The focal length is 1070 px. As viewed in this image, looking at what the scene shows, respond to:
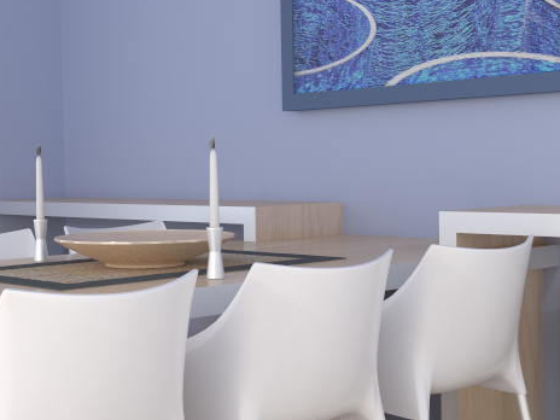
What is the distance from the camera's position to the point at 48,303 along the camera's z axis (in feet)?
5.85

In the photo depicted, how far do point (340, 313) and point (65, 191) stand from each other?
330 cm

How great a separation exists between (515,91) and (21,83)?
8.59 ft

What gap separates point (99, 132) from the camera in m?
5.14

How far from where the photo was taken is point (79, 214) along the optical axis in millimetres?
4502

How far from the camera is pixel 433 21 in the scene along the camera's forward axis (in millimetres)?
3694

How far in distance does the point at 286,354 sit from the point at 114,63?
3064mm

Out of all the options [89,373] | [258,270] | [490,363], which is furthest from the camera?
[490,363]

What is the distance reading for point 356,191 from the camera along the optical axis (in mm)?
4045

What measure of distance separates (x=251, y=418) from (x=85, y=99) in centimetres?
326

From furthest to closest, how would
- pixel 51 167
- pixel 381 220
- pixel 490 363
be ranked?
pixel 51 167
pixel 381 220
pixel 490 363

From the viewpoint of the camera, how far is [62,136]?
5.34 m

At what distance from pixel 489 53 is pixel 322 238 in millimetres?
866

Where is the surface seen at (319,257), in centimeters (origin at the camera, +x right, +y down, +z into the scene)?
(11, 14, 307)

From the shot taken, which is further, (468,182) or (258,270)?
(468,182)

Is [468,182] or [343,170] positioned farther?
[343,170]

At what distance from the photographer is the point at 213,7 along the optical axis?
454 centimetres

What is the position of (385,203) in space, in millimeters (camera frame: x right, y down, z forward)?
(378, -24, 3957)

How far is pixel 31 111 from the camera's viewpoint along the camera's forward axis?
5.20 metres

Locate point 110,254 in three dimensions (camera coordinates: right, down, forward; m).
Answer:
(-0.44, 0.11, 2.73)

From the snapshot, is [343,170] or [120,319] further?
[343,170]

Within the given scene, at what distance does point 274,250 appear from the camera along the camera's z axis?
339 centimetres

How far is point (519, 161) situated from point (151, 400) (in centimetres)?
196
